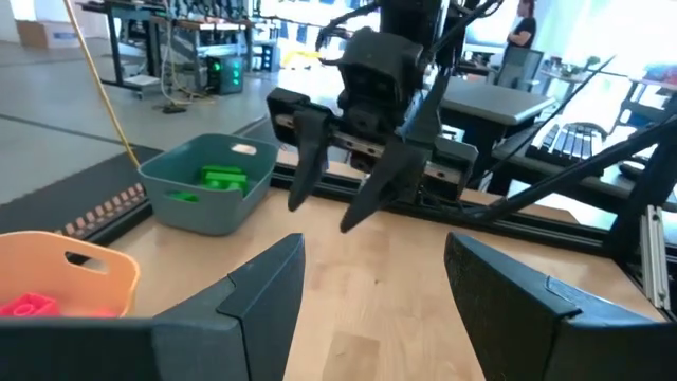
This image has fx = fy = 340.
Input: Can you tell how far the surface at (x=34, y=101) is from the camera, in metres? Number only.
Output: 3.246
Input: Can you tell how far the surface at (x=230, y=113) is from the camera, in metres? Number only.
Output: 3.769
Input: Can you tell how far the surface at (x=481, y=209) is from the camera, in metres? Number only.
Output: 0.583
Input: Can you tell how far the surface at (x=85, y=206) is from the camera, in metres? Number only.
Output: 1.854
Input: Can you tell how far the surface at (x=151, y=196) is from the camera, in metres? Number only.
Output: 0.448
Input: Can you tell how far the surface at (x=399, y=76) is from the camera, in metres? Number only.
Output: 0.247
